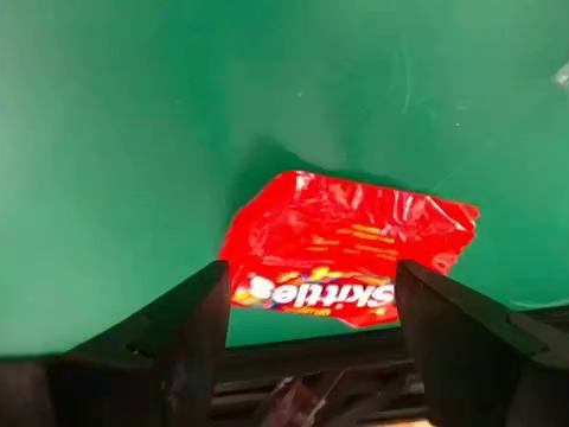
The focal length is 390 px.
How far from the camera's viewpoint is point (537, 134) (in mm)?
114

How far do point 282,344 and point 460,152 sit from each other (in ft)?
0.37

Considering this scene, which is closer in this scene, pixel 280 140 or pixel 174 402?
pixel 174 402

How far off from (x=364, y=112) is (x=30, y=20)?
3.31 inches

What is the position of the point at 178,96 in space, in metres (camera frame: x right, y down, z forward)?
(-0.028, -0.031, 0.100)

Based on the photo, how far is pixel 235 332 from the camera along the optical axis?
172 mm

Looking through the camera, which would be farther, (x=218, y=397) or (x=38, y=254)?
(x=218, y=397)

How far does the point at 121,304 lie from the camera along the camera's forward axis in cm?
15.5

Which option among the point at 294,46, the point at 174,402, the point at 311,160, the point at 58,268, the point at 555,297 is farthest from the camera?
the point at 555,297

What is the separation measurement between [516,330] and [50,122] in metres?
0.12

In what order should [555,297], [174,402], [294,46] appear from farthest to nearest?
[555,297], [294,46], [174,402]

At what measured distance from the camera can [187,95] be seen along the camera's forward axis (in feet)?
0.33

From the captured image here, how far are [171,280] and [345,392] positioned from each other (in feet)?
0.30

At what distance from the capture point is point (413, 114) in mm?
107

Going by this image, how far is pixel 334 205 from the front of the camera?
4.81 inches

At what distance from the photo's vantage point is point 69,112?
3.96 inches

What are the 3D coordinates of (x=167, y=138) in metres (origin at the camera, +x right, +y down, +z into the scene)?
(-0.033, -0.021, 0.107)

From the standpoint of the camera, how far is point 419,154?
0.12m

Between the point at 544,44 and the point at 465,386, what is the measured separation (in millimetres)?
85

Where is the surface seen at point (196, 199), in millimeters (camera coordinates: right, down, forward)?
(-28, -4, 122)

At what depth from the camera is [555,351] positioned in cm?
5.7

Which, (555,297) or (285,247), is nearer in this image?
(285,247)

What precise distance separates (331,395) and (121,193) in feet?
0.40
